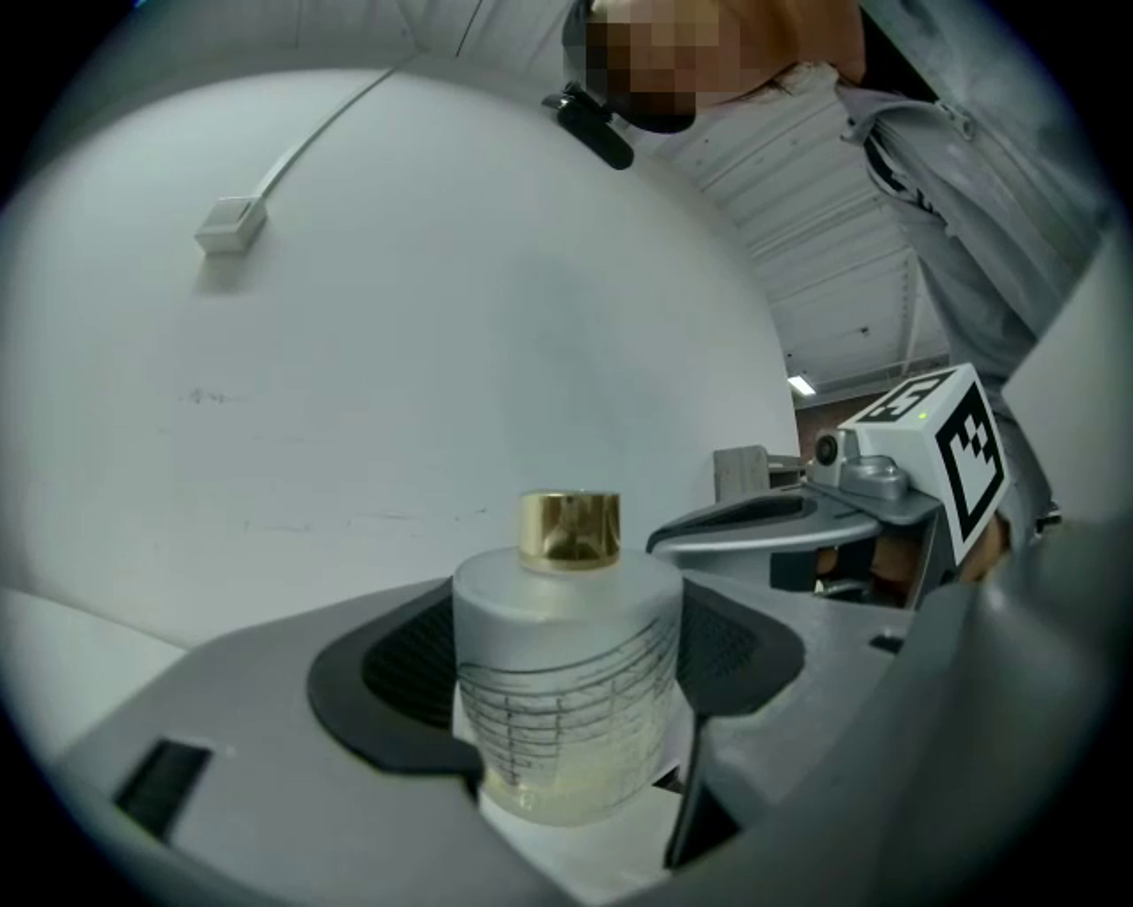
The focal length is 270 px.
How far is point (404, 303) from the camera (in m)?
0.31
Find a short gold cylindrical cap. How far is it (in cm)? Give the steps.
Pixel: (570, 528)
Endpoints: (569, 491), (569, 571)
Apparent size = 571 - 491 = 80 px
True size ≈ 2.2 cm
Distance from the camera = focal length * true size / apparent size = 270 * 2.2 / 80 = 7.4 cm
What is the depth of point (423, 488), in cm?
30.7
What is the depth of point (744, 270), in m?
0.93
